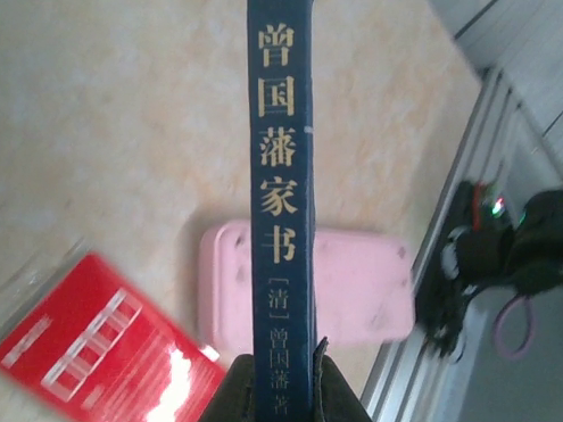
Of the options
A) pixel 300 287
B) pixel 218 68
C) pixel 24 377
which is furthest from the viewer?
pixel 218 68

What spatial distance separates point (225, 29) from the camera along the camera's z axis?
0.356m

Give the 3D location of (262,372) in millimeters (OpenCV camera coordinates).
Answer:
(-3, 27, 74)

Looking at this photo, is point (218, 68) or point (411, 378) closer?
point (218, 68)

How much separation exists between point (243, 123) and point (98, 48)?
11.4 cm

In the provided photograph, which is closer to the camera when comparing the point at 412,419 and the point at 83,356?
the point at 83,356

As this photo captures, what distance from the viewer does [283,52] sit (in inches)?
2.84

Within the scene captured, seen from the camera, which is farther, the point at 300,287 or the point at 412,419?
the point at 412,419

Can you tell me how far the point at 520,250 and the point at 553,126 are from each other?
1.165ft

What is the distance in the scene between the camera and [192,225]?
1.010ft

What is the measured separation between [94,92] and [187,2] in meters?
0.108

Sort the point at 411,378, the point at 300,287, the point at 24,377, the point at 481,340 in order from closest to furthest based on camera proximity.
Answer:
1. the point at 300,287
2. the point at 24,377
3. the point at 411,378
4. the point at 481,340

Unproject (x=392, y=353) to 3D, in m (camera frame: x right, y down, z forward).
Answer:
(0.102, 0.130, 0.405)

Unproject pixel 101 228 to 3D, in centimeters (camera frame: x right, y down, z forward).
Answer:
(-11.0, 1.1, 27.0)

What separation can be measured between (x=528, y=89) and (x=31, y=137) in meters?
0.649

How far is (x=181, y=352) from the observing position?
0.275 meters

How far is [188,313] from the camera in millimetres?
291

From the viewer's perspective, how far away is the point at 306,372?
74 mm

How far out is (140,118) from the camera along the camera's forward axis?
29.8 centimetres

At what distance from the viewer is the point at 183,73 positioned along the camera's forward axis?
12.78 inches

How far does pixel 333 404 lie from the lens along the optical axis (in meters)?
0.070

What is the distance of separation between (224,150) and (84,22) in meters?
0.123

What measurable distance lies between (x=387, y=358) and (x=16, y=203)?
12.59 inches
